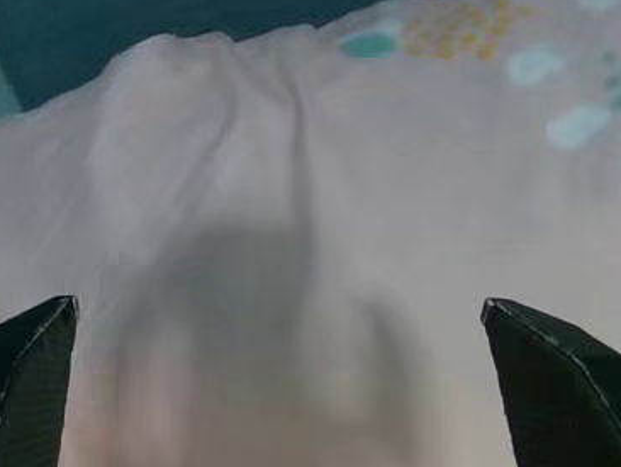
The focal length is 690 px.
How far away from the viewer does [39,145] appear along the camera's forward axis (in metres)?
0.341

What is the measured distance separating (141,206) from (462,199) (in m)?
0.132

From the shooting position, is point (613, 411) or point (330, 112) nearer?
point (613, 411)

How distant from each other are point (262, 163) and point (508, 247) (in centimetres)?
10.5

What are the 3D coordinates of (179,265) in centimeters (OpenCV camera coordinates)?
(-5.2, 1.3, 26.8)

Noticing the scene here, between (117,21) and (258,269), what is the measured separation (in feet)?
0.848

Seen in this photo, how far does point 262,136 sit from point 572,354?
22.8cm

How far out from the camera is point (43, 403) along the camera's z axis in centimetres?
8.9

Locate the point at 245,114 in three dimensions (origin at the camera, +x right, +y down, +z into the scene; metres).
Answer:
(-0.031, -0.055, 0.319)

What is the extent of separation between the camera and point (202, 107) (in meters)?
0.330

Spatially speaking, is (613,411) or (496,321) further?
(496,321)

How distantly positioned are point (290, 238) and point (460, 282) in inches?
2.53

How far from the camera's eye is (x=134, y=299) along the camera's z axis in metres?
0.262

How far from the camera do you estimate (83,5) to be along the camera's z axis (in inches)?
16.51

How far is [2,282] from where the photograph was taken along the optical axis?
28.5 cm

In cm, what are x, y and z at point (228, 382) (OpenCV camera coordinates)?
(-2.9, 5.1, 23.6)

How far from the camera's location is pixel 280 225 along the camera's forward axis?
272 millimetres

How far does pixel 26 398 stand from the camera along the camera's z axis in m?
0.082

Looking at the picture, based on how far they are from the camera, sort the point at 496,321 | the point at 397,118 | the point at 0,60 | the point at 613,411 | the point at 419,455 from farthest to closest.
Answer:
1. the point at 0,60
2. the point at 397,118
3. the point at 419,455
4. the point at 496,321
5. the point at 613,411

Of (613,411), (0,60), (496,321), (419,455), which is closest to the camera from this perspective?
(613,411)

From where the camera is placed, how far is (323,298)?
9.85 inches

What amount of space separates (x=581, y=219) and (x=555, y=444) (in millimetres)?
178
